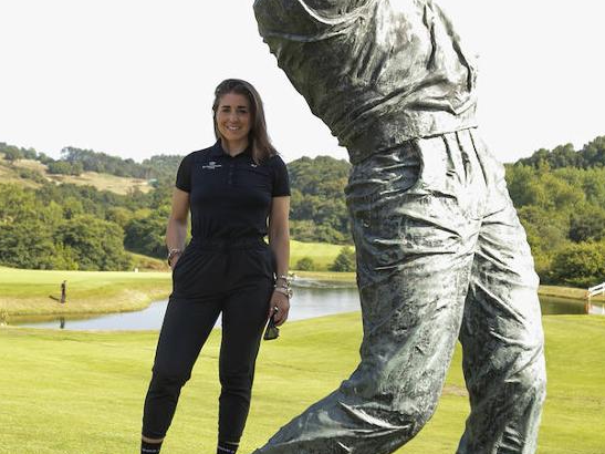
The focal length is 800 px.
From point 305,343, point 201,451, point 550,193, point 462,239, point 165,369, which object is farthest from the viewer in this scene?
point 550,193

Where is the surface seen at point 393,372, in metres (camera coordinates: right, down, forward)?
(0.32, 0.52, 2.99)

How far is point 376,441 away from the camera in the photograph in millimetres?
3020

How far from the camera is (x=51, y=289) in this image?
3800 centimetres

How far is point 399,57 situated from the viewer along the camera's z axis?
3026 millimetres

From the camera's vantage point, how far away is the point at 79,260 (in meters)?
66.5

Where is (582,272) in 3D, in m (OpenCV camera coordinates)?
(14.89, 2.37, 44.44)

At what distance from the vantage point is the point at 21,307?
1388 inches

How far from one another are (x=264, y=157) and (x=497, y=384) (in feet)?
5.96

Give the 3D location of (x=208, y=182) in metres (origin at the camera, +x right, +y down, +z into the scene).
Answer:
(-0.51, -0.24, 4.27)

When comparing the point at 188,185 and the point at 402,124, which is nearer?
the point at 402,124

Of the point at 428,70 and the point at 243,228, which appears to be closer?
the point at 428,70

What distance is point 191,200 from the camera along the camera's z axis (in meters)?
4.33

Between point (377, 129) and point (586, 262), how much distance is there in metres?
43.7

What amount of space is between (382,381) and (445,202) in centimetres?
69

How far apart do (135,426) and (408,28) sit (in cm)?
723

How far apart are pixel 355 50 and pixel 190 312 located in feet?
5.88

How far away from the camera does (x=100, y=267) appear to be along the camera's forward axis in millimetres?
67666

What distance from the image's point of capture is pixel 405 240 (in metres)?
2.97

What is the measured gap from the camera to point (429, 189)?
2.98m

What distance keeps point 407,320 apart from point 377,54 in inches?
38.7

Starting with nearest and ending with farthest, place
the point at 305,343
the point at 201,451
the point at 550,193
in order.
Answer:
the point at 201,451 → the point at 305,343 → the point at 550,193

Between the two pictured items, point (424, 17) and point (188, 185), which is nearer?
point (424, 17)
